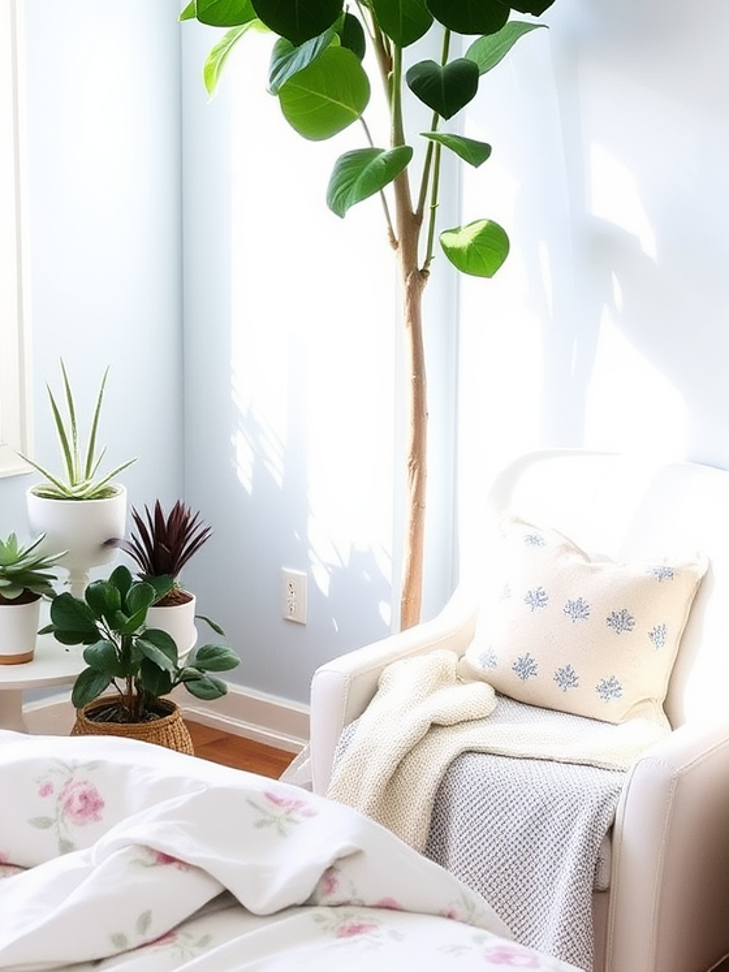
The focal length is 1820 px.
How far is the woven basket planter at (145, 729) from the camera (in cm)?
337.9
